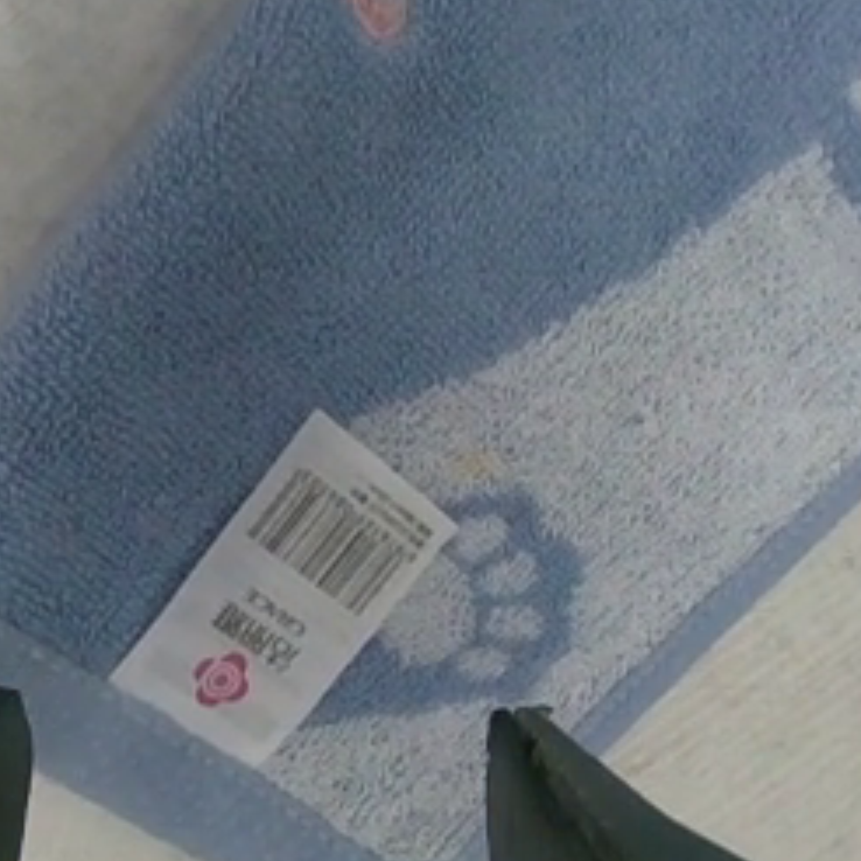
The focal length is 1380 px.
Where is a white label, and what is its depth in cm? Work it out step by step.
Position in the image: (330, 540)
Edges: (186, 727), (387, 467)
Span in pixels = sqrt((387 - 186)**2 + (727 - 467)**2) = 329 px
Real span ~ 5.3 cm
Distance = focal length * real span / span in pixels = 1380 * 5.3 / 329 = 22.2 cm
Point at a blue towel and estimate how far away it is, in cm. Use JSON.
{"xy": [698, 99], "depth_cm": 19.6}
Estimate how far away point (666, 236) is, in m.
0.20
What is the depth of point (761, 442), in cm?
22.1
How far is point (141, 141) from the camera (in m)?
0.18
